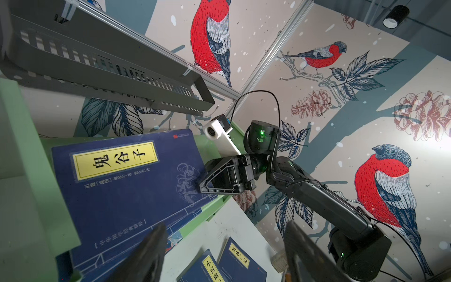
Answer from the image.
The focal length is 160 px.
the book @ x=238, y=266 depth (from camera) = 57.0cm.
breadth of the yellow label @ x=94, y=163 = 3.1cm.
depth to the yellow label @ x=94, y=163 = 19.4cm.
